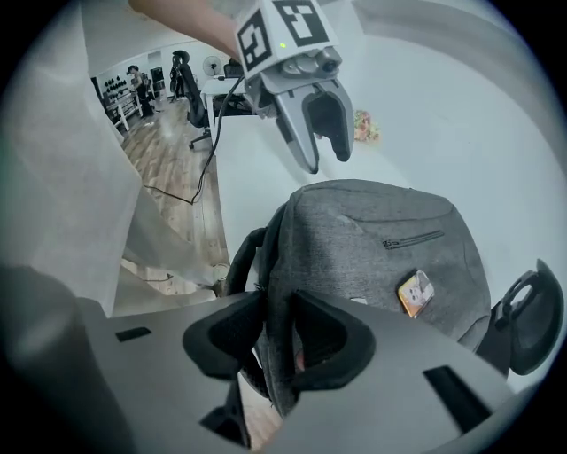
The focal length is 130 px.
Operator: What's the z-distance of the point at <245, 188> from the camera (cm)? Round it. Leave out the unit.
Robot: 21
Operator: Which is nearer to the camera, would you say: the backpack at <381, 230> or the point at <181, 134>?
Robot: backpack at <381, 230>
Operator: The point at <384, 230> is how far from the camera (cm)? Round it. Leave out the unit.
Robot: 15
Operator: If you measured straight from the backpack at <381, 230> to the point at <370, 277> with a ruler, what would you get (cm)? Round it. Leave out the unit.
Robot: 6
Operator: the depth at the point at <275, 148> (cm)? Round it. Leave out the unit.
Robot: 29
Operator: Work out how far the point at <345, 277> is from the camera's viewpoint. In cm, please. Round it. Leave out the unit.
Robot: 13
